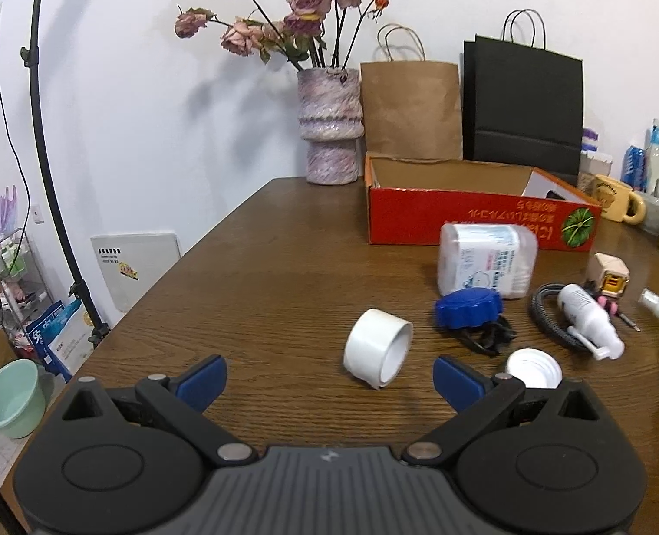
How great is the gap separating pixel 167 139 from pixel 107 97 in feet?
0.957

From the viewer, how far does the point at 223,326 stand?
0.266 meters

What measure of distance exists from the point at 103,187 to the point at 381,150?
2.932 feet

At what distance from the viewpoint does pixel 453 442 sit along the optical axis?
6.0 centimetres

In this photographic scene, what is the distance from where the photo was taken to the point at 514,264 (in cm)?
25.0

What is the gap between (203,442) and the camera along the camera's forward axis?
60mm

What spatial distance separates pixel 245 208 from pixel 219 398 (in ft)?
1.358

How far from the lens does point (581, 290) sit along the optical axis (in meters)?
0.226

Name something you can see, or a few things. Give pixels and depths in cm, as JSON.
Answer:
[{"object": "white tape roll", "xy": [378, 353], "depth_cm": 18.0}]

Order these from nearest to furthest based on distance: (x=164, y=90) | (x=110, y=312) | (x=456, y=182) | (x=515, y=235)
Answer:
1. (x=515, y=235)
2. (x=456, y=182)
3. (x=164, y=90)
4. (x=110, y=312)

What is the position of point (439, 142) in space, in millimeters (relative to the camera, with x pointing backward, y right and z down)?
(-608, 226, -260)

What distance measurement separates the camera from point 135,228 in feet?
3.049

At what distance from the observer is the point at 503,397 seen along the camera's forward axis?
7.8cm

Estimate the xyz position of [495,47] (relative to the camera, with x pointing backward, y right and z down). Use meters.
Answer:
(-0.463, 0.323, -0.433)

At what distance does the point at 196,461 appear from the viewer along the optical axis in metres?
0.051

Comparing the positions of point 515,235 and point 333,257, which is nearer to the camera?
point 515,235

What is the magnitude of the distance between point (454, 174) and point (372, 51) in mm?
342

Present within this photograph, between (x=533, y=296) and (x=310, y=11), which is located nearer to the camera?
(x=533, y=296)
